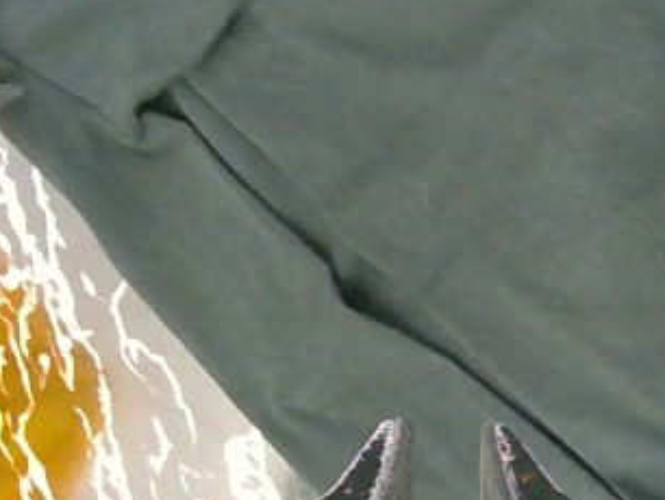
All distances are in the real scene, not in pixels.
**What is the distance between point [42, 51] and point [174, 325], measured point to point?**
Approximately 14.9 cm

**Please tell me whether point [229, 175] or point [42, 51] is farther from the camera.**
Point [42, 51]

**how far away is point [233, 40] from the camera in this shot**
Approximately 37.5 cm

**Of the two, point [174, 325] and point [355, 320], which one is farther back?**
Point [174, 325]

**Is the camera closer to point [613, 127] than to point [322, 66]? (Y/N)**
Y

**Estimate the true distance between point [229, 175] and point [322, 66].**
Approximately 6.6 cm

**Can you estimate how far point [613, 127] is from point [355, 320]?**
Approximately 13.0 cm

